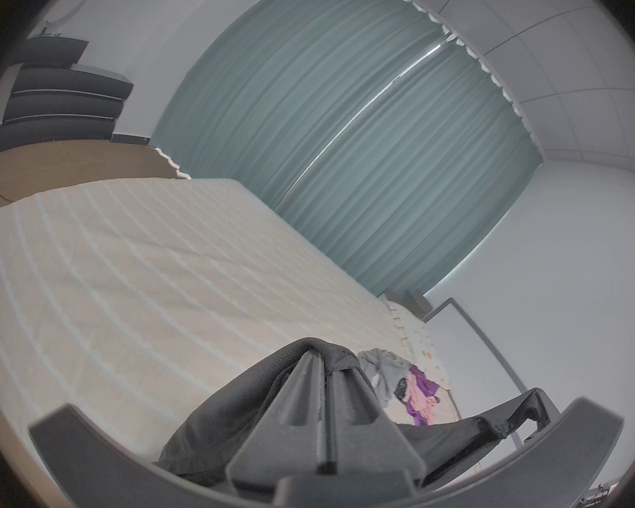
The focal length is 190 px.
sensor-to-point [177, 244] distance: 0.46 m
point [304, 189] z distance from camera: 1.51 m
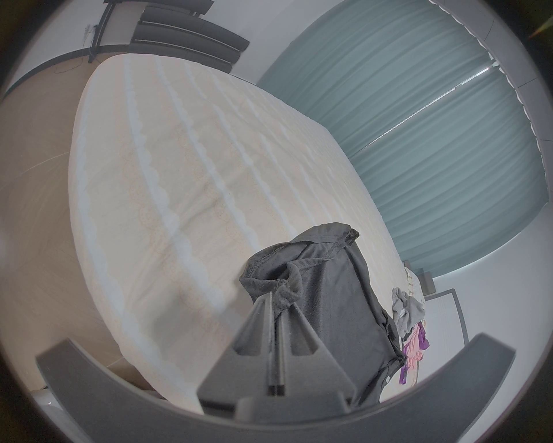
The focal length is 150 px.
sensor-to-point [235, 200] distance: 0.19 m
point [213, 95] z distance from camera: 0.26 m
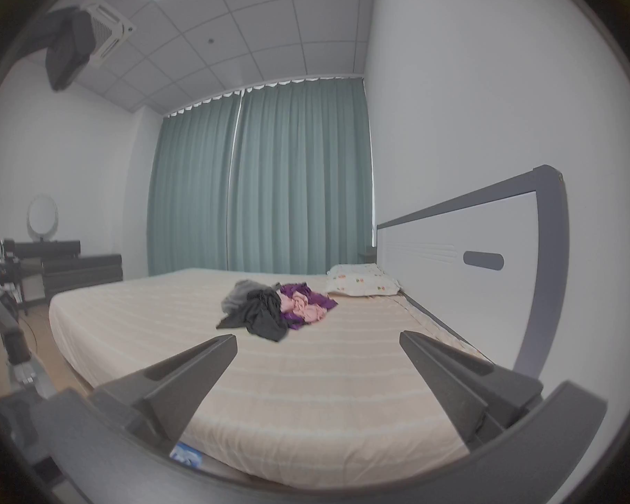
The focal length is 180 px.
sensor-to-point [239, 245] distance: 2.06 m
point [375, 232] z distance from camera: 1.82 m
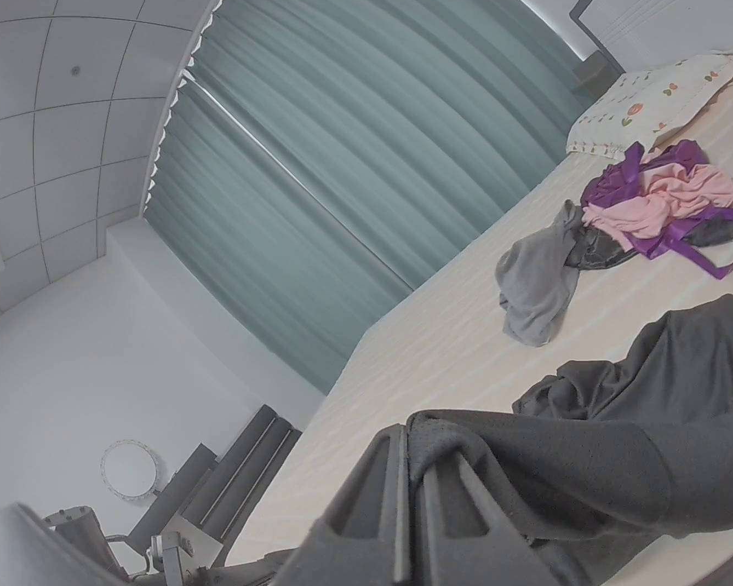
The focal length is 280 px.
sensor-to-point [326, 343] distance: 2.50 m
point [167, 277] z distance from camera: 2.58 m
